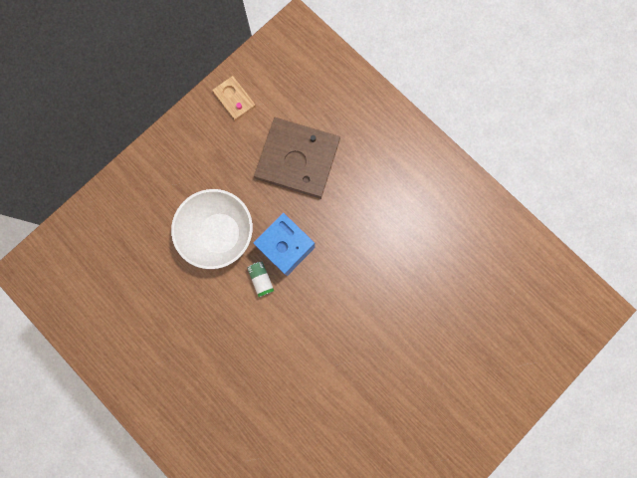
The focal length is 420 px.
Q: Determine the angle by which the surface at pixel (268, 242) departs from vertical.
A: roughly 90°
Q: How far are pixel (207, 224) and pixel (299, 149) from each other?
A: roughly 7 in
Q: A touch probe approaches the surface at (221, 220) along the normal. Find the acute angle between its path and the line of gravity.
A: roughly 0°
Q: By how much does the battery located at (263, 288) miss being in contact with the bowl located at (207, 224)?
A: roughly 1 in
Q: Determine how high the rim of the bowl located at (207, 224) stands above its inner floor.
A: roughly 2 in
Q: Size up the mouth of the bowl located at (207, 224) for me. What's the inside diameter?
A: roughly 4 in
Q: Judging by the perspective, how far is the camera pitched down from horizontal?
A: roughly 82°
